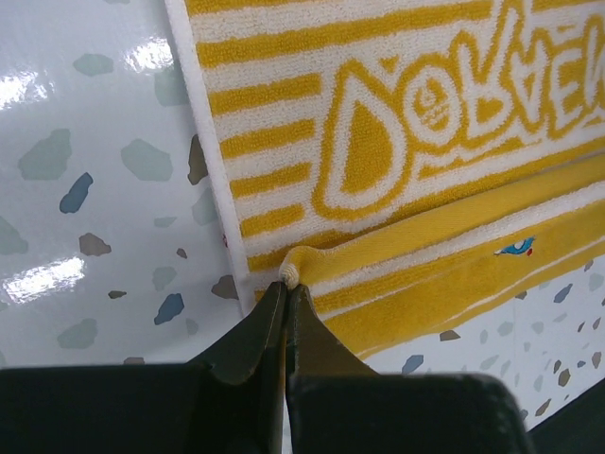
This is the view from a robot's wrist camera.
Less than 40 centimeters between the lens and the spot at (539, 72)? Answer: Yes.
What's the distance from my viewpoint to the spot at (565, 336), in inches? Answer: 11.3 inches.
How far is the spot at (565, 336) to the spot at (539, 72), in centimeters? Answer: 20.9 centimeters.
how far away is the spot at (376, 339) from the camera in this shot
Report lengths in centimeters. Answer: 19.9 centimeters.
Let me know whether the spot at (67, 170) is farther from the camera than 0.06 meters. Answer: Yes.
